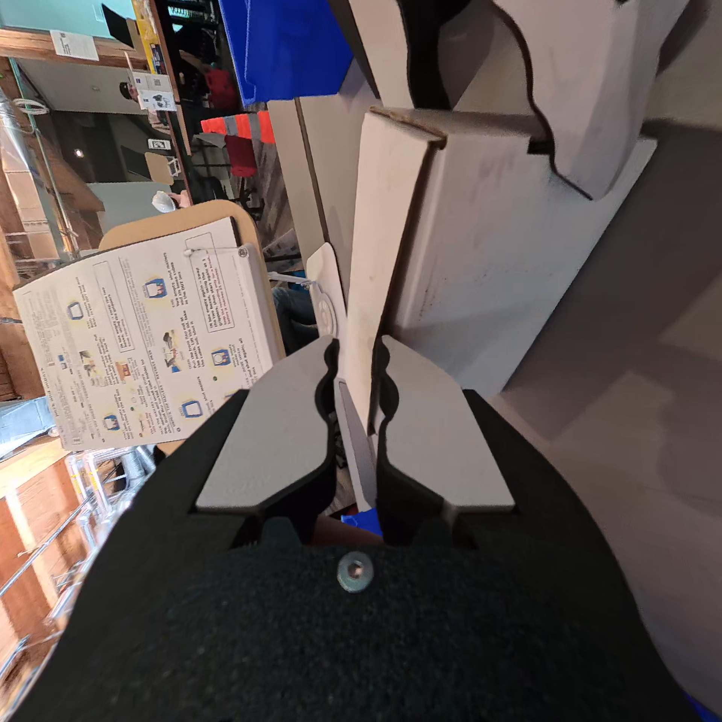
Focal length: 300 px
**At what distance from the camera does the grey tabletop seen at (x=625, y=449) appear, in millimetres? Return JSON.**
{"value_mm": 159}

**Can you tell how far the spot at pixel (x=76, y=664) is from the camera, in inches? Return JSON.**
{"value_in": 1.7}

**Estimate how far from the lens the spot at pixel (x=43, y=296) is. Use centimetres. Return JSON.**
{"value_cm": 47.1}

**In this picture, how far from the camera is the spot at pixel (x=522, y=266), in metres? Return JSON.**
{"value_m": 0.128}

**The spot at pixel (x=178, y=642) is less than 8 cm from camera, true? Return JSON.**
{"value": true}

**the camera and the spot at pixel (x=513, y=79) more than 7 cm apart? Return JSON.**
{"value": true}

